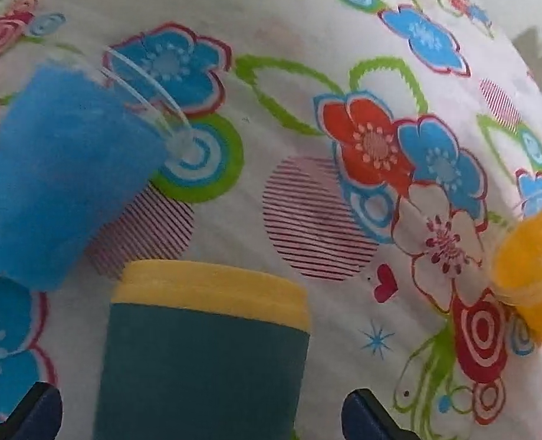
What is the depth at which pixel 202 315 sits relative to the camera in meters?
0.09

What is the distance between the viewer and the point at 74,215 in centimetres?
10.9

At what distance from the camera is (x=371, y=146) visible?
0.20 m

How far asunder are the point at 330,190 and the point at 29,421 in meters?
0.16

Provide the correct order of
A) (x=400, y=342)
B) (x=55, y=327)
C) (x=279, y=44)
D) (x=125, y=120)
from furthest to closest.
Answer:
(x=279, y=44) > (x=400, y=342) > (x=55, y=327) > (x=125, y=120)

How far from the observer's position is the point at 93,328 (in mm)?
132

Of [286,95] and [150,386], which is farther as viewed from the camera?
[286,95]

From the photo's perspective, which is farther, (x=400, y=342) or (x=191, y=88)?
(x=191, y=88)

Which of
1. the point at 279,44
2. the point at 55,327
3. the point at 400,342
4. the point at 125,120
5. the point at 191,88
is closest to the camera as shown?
the point at 125,120

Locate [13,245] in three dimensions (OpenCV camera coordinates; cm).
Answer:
(-8.2, 0.5, 9.5)

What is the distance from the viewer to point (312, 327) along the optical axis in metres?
0.15

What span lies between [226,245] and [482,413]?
0.555 feet

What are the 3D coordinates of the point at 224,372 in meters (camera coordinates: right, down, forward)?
(-0.012, 0.041, 0.090)

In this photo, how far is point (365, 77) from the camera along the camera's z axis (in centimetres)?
22.1

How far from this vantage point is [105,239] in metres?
0.15

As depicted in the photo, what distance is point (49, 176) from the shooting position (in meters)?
0.10

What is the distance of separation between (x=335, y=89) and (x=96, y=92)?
0.15m

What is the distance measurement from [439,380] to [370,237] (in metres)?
0.08

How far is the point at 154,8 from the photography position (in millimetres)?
213

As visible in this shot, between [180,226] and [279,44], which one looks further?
[279,44]

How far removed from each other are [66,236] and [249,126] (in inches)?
4.28

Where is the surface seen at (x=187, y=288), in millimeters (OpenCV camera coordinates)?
(-23, 19, 97)

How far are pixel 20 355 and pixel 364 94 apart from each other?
23.5cm
